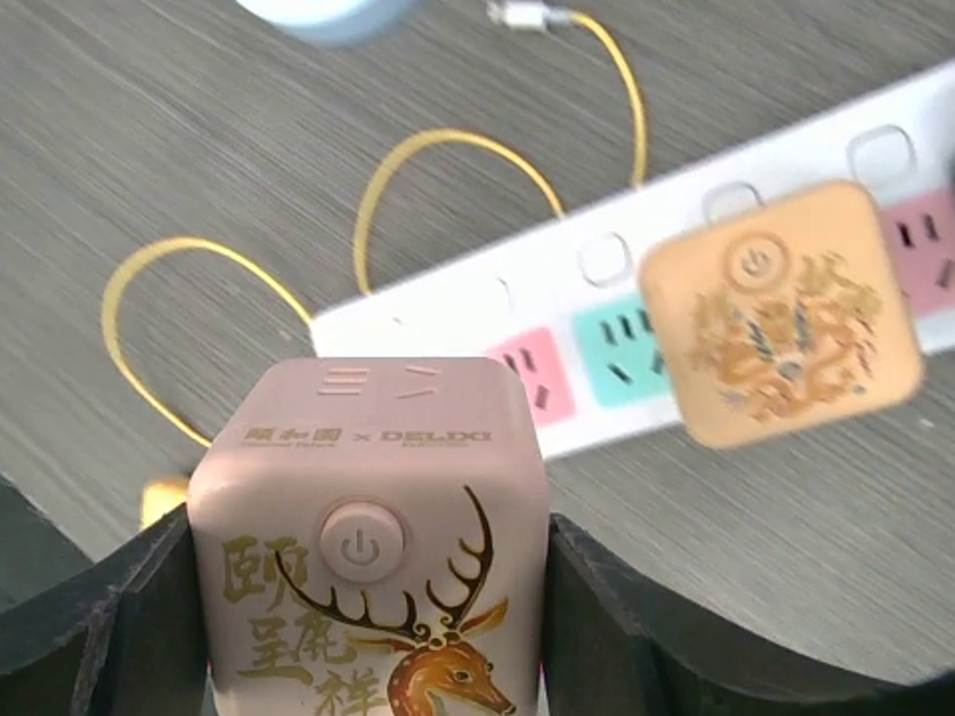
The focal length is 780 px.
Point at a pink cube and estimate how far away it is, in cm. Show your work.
Location: (367, 599)
Endpoints: (196, 553), (547, 553)
Apparent size = 547 - 196 = 351 px
Physical size ≈ 5.6 cm
Distance = focal length · physical size / apparent size = 780 · 5.6 / 351 = 12.4 cm
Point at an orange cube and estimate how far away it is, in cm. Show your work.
Location: (780, 312)
Endpoints: (745, 211), (815, 425)
Apparent size = √((815 - 745)² + (425 - 211)²) = 225 px
Physical size ≈ 5.6 cm
Distance = focal length · physical size / apparent size = 780 · 5.6 / 225 = 19.4 cm
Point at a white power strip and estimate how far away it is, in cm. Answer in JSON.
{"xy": [551, 312], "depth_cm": 26.9}
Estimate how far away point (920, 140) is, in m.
0.222
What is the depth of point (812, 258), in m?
0.185
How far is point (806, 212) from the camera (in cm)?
18.4
